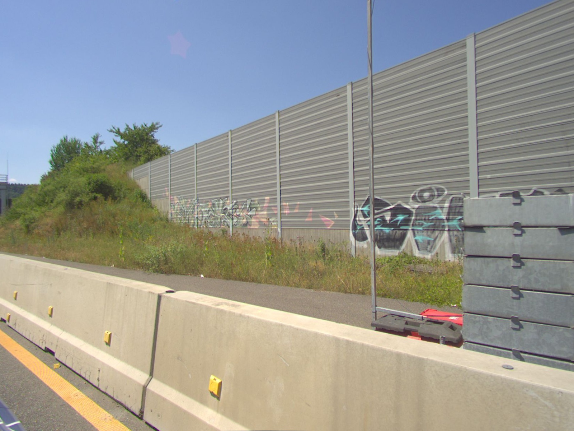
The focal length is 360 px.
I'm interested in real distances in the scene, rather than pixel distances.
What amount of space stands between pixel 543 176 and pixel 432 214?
2.76m

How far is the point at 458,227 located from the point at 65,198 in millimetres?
23504

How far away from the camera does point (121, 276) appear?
9.59m

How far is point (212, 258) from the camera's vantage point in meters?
10.00

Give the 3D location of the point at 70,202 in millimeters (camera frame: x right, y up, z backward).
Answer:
(-14871, 846, -23821)

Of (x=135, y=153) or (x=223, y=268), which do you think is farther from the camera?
(x=135, y=153)

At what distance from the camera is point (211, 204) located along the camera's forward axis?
20.2m

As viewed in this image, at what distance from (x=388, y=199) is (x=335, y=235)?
97.5 inches

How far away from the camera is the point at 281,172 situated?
50.8 ft

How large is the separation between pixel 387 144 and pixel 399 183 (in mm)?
1277

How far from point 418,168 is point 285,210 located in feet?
20.2

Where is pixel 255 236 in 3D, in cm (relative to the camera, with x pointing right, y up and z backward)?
(-152, -97, -1700)

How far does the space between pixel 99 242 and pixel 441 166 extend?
15.7m

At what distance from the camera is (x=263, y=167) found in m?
16.5

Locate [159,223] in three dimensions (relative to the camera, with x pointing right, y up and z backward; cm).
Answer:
(-808, -48, -2227)

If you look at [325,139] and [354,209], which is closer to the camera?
[354,209]

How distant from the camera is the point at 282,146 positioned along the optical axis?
605 inches

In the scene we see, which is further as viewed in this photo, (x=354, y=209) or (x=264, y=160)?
(x=264, y=160)

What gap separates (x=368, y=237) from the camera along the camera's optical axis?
12037mm

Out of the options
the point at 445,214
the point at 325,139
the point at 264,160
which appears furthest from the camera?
the point at 264,160

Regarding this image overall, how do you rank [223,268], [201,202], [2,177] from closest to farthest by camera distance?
[223,268] → [201,202] → [2,177]

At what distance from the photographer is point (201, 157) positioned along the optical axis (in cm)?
2112

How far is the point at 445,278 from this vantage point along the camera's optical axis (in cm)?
859
